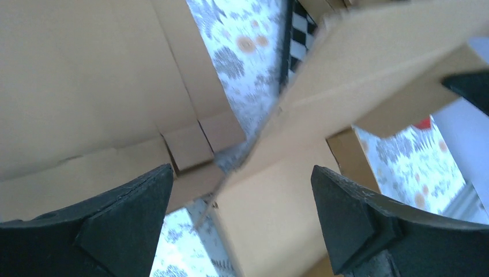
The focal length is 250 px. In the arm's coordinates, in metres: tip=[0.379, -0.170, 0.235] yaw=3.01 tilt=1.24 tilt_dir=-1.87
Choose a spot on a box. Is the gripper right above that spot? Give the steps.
Box: pixel (389, 47)
Spot straight below the gripper: (174, 202)
Gap right in the image ≈ 0.082 m
Gap up in the image ≈ 0.080 m
Image right, in the arm's axes = (cos(yaw), sin(yaw)) = (cos(3.01), sin(3.01)) = (-0.991, 0.131)
Image up, in the arm's axes = (-sin(yaw), cos(yaw)) = (-0.131, -0.991)
Move = gap right × image right + gap up × image up = 0.082 × (-0.991, 0.131) + 0.080 × (-0.131, -0.991) = (-0.092, -0.069) m
Target = tip + move = (0.379, -0.170) + (-0.092, -0.069) = (0.287, -0.239) m
Distance to move = √((-0.092)² + (-0.069)²) = 0.115 m
Lined up (within 0.02 m)? 0.115 ≥ 0.02, so no
